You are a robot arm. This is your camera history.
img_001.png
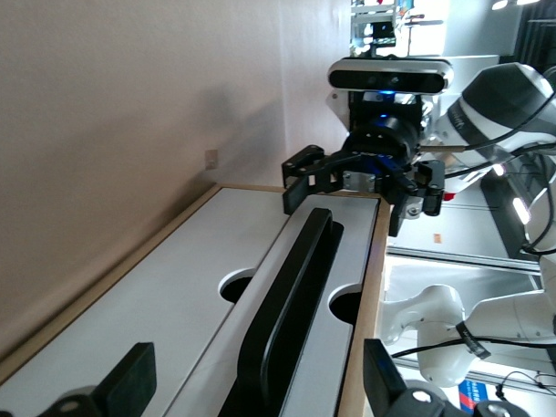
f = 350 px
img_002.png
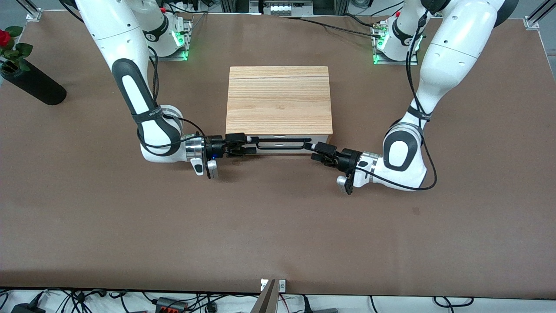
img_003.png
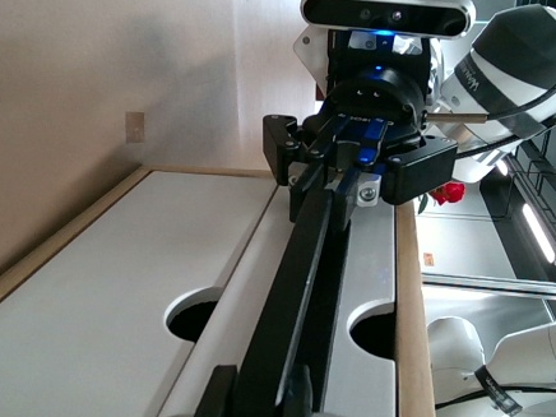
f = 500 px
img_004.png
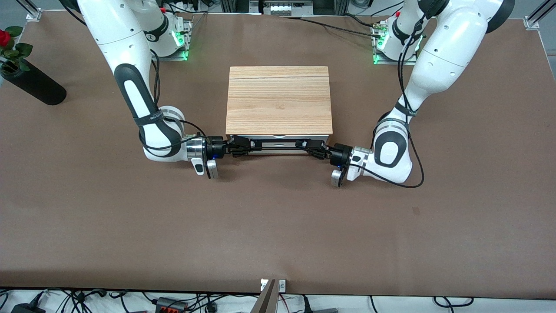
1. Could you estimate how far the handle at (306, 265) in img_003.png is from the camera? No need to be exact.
The camera sees the handle at (306, 265) in img_003.png at a depth of 193 millimetres.
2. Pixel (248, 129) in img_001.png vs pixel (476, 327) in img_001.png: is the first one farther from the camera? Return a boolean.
False
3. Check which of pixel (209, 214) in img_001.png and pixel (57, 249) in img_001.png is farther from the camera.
Comparing how far pixel (209, 214) in img_001.png and pixel (57, 249) in img_001.png are from the camera, the farther is pixel (209, 214) in img_001.png.
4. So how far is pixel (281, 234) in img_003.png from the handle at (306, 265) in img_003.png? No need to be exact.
In the real scene, pixel (281, 234) in img_003.png and the handle at (306, 265) in img_003.png are separated by 89 millimetres, point to point.
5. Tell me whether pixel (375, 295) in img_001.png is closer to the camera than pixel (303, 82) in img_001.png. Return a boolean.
True
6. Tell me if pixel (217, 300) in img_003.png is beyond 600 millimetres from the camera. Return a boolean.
False
